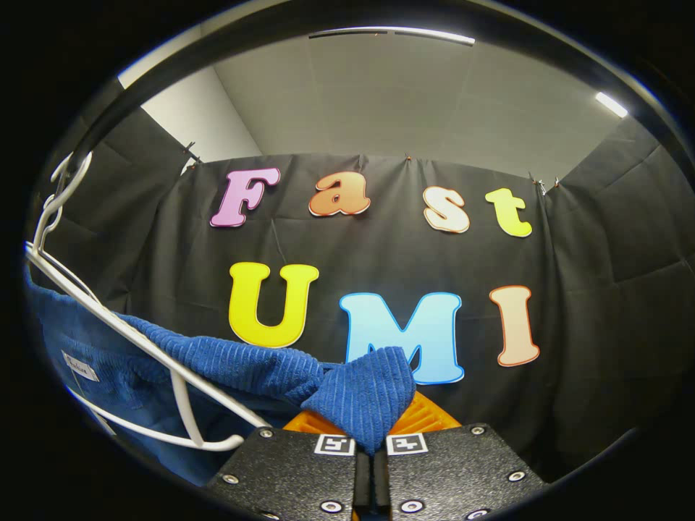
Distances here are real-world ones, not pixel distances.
The spot at [255, 221] and the spot at [174, 235] sit about 427 mm from each other.
Of the spot at [308, 115] and the spot at [457, 201], the lower depth value goes to the spot at [457, 201].
The spot at [502, 361] appears at a camera distance of 498 mm.
Along the camera's viewing axis, the spot at [205, 283] is 751 mm out.
From the viewpoint of this photo, the spot at [257, 200] is 891 mm away.
